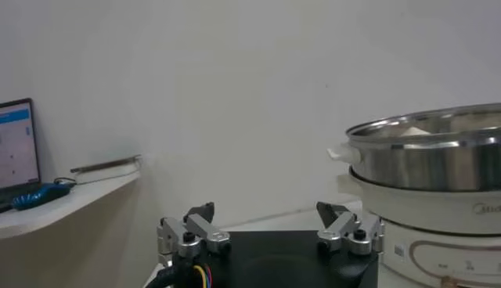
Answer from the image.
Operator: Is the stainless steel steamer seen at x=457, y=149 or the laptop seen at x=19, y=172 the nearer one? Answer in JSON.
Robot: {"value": "stainless steel steamer"}
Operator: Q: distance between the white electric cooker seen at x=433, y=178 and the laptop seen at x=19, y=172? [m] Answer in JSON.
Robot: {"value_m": 0.88}
